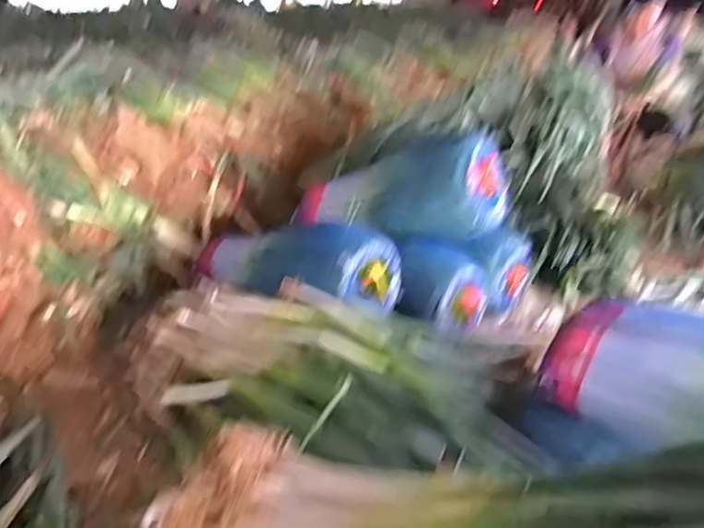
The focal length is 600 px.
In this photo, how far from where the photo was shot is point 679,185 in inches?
96.48

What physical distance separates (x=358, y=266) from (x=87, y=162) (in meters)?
0.982

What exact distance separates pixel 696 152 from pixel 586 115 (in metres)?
0.583

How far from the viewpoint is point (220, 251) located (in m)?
1.770

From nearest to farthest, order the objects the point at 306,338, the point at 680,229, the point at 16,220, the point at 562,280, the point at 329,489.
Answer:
the point at 329,489 < the point at 306,338 < the point at 16,220 < the point at 562,280 < the point at 680,229

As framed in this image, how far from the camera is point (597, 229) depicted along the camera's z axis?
2006mm

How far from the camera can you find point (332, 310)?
1473mm

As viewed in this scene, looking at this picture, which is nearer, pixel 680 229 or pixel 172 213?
pixel 172 213

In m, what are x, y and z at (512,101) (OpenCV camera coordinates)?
(0.570, -0.581, 2.176)

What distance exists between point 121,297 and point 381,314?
0.809m

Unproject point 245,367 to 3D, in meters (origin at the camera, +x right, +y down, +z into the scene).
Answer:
(-0.252, 0.244, 1.389)

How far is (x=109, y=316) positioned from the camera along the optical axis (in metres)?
1.730

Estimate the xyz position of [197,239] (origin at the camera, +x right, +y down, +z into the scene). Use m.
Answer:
(-0.552, -0.087, 2.092)

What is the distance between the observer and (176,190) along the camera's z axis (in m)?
2.133

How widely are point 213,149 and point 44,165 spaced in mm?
649

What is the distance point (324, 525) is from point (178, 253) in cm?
141.3

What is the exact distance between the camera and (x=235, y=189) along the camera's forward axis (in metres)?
2.280

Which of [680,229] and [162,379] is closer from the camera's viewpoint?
[162,379]

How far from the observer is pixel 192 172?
7.133ft

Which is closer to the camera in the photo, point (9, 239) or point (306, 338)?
point (306, 338)

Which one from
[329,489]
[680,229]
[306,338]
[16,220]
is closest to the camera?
[329,489]

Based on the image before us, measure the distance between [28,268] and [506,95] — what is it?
1.698m

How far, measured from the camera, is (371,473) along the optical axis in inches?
33.34
